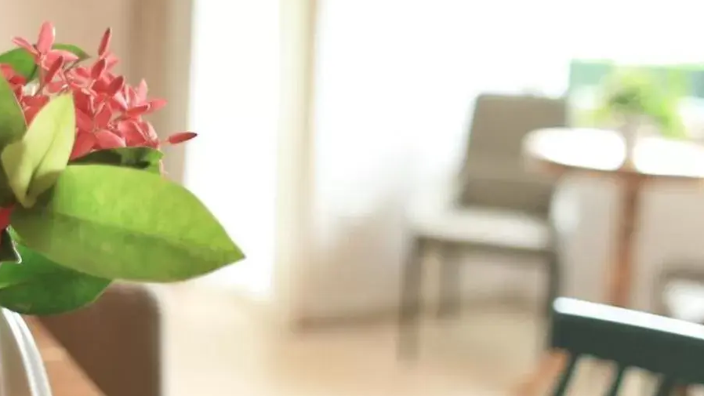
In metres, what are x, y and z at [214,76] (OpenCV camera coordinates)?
(-0.54, -0.48, 3.80)

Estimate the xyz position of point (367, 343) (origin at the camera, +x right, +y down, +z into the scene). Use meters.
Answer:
(0.06, 0.54, 3.44)

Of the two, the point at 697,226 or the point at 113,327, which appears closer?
the point at 113,327

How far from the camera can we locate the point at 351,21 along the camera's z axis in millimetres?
3476

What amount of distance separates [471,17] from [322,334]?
1373 mm

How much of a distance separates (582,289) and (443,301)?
0.58 meters

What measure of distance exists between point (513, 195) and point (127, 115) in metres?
2.91

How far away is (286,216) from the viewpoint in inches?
140

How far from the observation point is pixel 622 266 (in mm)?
2809

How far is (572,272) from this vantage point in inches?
153

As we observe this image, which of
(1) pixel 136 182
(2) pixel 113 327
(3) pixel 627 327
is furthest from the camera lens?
(2) pixel 113 327

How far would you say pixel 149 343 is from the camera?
152 cm

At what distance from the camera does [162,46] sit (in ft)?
12.4

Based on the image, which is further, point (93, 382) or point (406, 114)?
point (406, 114)

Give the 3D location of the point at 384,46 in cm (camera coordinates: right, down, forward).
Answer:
(12, -56, 356)

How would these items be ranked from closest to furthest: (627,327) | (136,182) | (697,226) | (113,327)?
(136,182) → (627,327) → (113,327) → (697,226)

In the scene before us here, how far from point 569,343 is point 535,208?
103 inches

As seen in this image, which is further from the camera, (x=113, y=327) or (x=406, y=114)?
(x=406, y=114)

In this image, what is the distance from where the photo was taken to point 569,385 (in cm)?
93

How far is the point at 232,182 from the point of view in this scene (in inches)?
152

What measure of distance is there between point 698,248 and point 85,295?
305 centimetres

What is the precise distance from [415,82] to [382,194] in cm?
45

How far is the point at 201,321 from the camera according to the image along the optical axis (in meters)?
3.62
